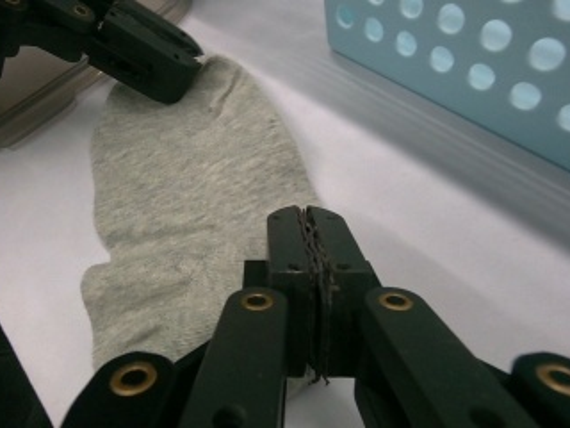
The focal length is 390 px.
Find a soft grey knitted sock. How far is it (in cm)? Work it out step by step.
Location: (198, 170)
Edges: (96, 225), (311, 188)
Apparent size = √((311 - 96)² + (225 - 188)²) = 218 px
Real size ≈ 8.3 cm
Distance = focal length × real size / apparent size = 390 × 8.3 / 218 = 14.8 cm
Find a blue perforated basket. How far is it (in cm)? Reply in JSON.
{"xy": [529, 65], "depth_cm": 11.2}
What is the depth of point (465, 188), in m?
0.13
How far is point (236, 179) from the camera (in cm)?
13.7
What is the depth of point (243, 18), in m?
0.20
